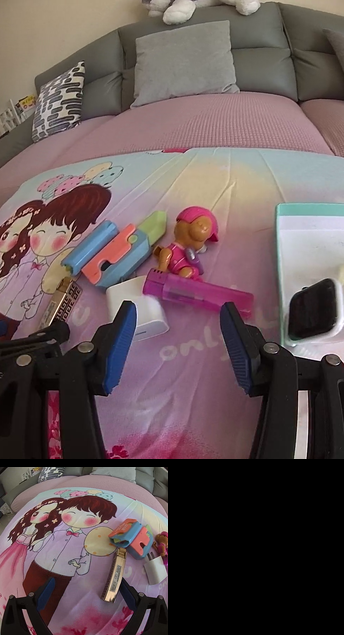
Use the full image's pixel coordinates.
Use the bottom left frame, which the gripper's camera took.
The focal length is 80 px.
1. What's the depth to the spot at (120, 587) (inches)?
Roughly 3.7 in
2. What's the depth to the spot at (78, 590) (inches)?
Roughly 4.0 in
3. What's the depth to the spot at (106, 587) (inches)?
Roughly 3.7 in
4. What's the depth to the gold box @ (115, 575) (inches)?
Roughly 3.7 in
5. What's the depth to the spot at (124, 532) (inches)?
Roughly 4.5 in
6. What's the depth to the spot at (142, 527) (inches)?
Roughly 5.0 in
